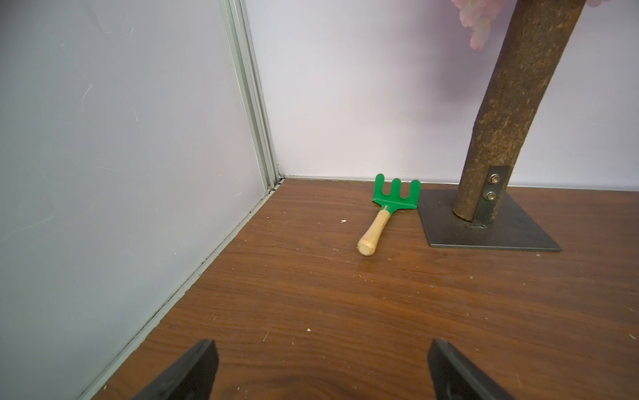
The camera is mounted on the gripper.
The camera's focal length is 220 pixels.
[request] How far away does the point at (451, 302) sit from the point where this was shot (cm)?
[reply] 23.0 cm
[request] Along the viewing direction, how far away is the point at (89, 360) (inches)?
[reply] 8.7 in
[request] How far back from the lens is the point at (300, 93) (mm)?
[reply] 464 mm
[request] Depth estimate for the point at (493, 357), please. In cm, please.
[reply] 18.6 cm
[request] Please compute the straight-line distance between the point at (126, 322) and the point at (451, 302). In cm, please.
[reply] 35.8 cm
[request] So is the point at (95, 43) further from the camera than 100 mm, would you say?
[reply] yes
